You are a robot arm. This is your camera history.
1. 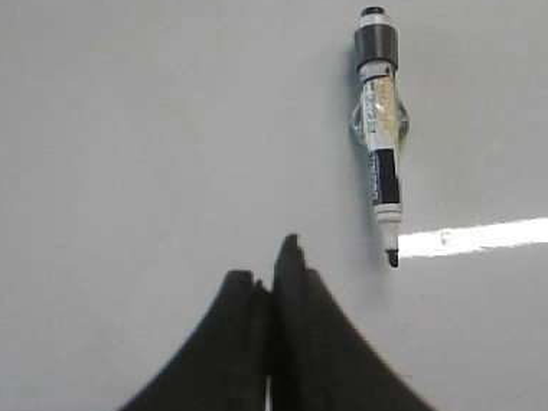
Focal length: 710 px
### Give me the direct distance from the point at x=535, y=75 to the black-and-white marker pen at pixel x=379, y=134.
3.8 in

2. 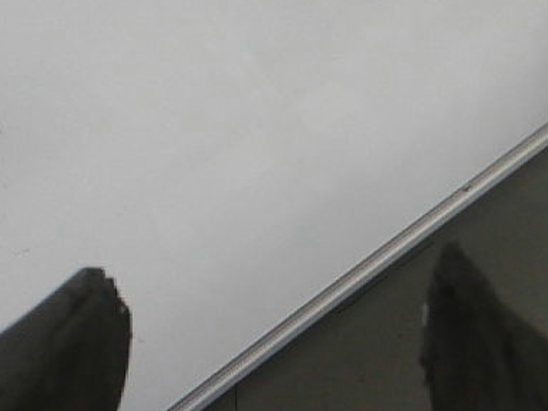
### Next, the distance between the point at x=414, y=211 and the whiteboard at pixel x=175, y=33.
8.6 in

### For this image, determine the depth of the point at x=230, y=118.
16.1 in

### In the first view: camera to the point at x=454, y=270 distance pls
14.4 in

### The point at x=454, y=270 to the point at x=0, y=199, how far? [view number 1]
9.8 in

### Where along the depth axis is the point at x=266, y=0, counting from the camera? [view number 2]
15.3 in

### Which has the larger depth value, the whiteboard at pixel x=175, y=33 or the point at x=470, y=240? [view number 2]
The point at x=470, y=240

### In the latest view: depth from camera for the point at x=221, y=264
17.6 in

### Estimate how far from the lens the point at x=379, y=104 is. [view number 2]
17.7 in

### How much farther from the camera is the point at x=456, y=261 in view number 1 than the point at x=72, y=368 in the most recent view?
10.6 in

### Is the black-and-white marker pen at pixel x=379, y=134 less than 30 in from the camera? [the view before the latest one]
Yes

